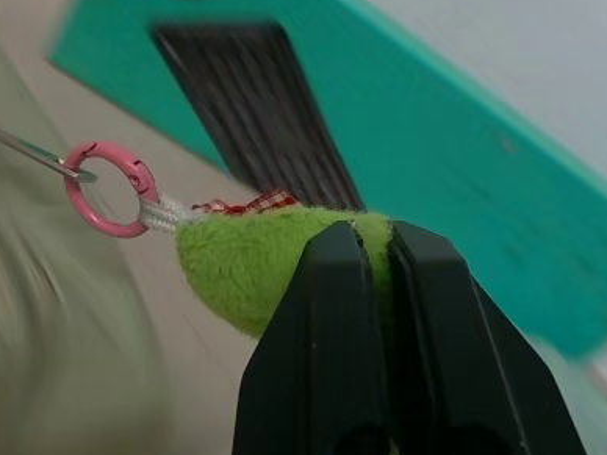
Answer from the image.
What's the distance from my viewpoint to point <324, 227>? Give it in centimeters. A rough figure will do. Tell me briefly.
Point <324, 227> sits 9 centimeters from the camera.
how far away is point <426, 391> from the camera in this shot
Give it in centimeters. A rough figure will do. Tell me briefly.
The camera sees point <426, 391> at a depth of 7 centimeters.
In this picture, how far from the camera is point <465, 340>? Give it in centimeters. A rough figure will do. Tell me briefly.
The camera sees point <465, 340> at a depth of 7 centimeters.
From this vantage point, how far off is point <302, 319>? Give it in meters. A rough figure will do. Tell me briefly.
The camera sees point <302, 319> at a depth of 0.07 meters.
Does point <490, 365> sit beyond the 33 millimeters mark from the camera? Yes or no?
yes
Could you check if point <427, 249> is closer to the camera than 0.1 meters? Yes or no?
yes
